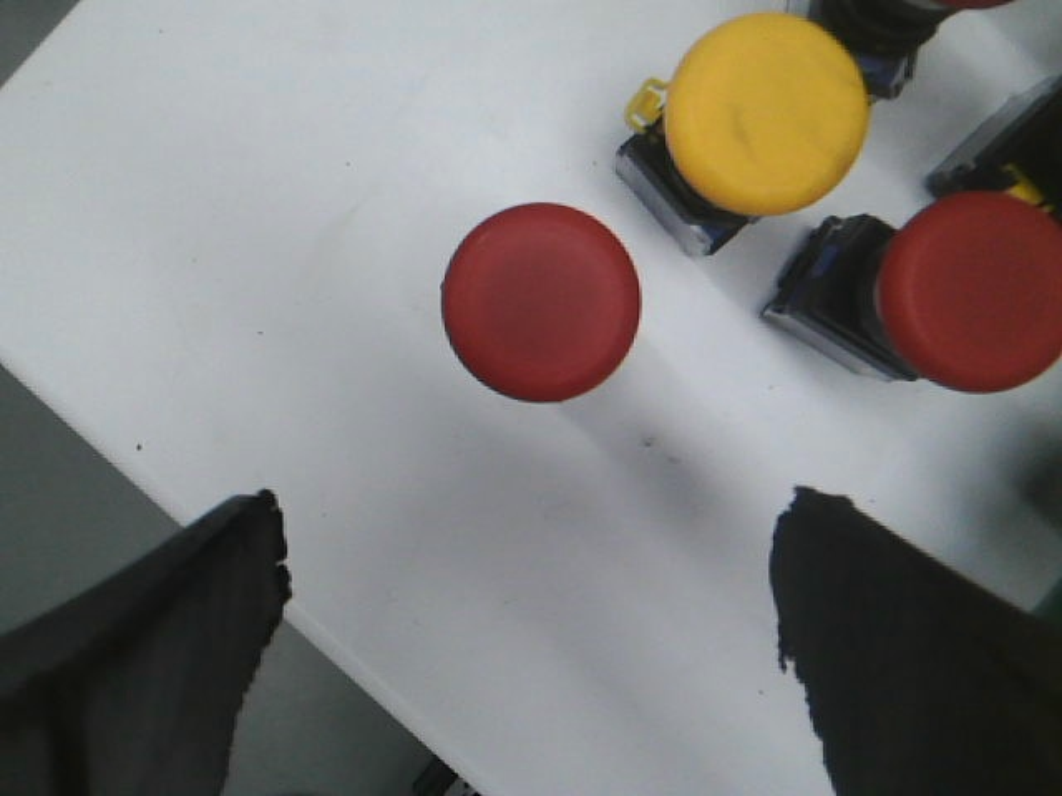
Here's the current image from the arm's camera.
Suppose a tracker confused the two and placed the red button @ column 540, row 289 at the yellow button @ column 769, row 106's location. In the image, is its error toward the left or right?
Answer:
Right.
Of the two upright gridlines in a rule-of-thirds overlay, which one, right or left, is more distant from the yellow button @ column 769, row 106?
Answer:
Left.
